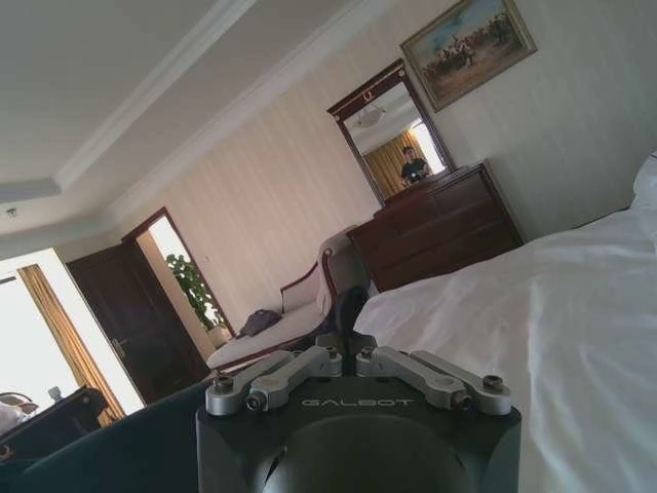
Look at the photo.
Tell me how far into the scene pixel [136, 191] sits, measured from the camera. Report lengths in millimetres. Its depth is about 4685 mm.
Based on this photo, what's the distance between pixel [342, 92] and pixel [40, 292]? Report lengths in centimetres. About 399.4 cm, straight-line.
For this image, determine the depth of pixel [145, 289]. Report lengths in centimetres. It's 498.1 cm away.
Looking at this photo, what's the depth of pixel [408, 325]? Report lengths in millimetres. Looks like 1202 mm.
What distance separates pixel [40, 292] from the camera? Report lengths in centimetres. About 452.5 cm from the camera.
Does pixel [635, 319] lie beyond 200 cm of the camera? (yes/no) no
